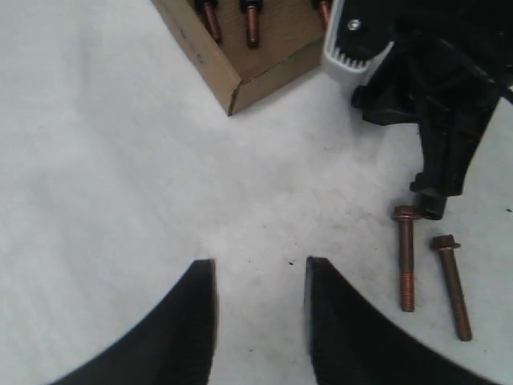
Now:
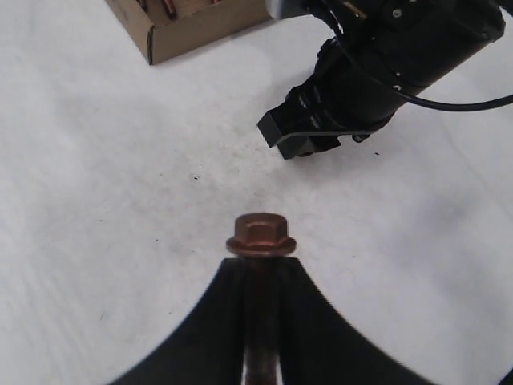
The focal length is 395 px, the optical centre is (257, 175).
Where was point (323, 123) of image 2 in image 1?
moved
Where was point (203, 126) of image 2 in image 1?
[296, 190]
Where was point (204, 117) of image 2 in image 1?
[297, 178]
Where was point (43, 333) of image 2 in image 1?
out of view
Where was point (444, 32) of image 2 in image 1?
moved
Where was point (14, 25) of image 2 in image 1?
[66, 76]
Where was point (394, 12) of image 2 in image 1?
moved
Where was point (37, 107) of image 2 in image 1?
[104, 183]
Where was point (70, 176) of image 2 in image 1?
[150, 271]
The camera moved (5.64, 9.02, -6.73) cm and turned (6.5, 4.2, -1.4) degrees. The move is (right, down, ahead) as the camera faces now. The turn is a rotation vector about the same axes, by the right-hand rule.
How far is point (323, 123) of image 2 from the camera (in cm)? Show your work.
Same point in image 1: it moved, so can't triangulate
Estimated depth: about 28.2 cm
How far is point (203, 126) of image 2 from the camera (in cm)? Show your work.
Same point in image 1: (296, 190)
Lens distortion: small
Corrected for the turn = (296, 190) rotated by (-6.5, -4.2, 1.4) degrees = (266, 236)
Disparity in y = 236 - 126 = 110 px
Pixels from centre = 236 - 175 = 61 px
Depth = (focal length * move down - pixels from centre * move ahead) / disparity = (395 * 9.02 - 61 * (-6.73)) / 110 = (3562.9 - (-410.53)) / 110 = 3973.43 / 110 = 36.1 cm
